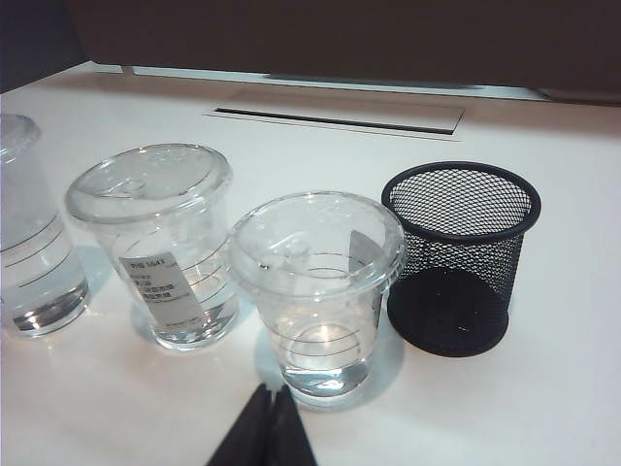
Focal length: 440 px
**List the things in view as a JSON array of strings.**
["clear plastic cup", "clear plastic cup with white label", "clear plastic cup", "black mesh holder", "white table", "dark gripper tip"]

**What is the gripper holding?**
Nothing

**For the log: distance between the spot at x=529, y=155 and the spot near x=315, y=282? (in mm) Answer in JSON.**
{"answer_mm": 399}

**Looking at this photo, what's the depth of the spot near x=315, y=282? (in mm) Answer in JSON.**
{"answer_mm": 204}

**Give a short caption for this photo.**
Containers on a white surface

